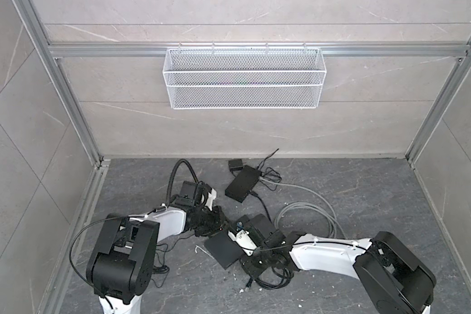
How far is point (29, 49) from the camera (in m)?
0.890
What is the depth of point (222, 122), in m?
1.164
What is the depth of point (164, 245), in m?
0.996
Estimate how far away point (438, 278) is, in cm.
93.7
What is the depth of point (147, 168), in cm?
121.4
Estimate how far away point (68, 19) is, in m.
0.891
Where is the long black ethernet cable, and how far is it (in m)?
(251, 191), 1.124 m
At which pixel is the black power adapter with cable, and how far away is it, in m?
(235, 165), 1.200 m
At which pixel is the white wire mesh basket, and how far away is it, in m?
(190, 84), 0.959 m
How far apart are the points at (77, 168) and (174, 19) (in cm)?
62.7
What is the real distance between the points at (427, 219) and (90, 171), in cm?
120.1
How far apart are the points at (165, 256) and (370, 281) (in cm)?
62.6
